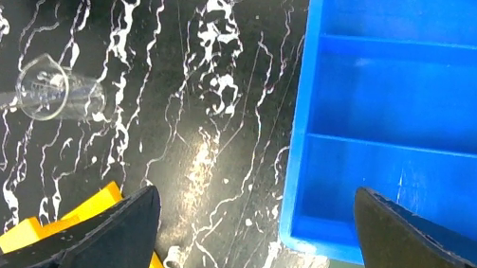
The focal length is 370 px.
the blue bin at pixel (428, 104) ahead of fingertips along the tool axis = 0.170m
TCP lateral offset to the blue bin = right: 0.160m
